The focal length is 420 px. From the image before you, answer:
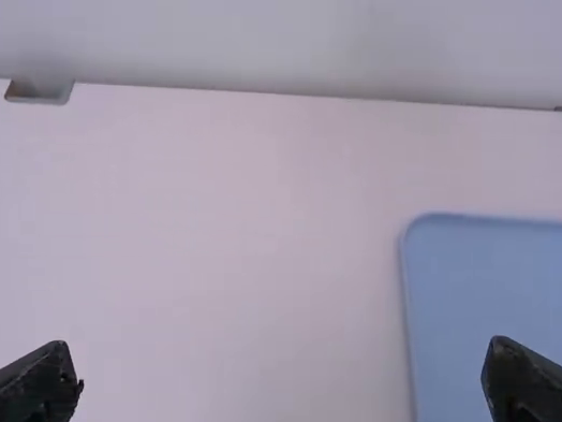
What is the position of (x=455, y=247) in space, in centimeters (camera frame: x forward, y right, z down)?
(36.5, 15.1, 3.2)

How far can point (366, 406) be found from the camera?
0.302m

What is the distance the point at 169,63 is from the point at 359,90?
206 mm

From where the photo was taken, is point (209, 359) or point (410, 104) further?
point (410, 104)

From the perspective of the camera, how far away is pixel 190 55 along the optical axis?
1.406ft

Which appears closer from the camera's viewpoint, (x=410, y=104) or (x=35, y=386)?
(x=35, y=386)

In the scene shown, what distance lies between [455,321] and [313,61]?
0.919ft

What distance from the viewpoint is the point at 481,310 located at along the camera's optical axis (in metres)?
0.338

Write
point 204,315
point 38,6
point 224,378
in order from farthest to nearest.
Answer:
point 38,6 > point 204,315 > point 224,378

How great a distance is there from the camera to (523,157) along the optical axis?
0.420 m

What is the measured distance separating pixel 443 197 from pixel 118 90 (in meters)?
0.342

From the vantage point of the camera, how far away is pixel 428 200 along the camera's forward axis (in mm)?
389

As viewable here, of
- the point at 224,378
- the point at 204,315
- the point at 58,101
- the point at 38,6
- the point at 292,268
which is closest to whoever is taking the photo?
the point at 224,378

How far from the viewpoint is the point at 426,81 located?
448 millimetres

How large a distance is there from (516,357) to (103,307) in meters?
0.308

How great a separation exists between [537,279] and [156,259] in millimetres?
320

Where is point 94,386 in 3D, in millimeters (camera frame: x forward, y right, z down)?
(298, -133, 125)

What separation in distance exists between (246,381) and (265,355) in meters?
0.023

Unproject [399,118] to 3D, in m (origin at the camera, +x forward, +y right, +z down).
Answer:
(0.436, 0.123, -0.096)

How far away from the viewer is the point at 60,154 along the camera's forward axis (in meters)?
0.392

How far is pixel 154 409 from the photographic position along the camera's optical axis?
0.293 meters

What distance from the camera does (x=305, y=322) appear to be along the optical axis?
0.328m
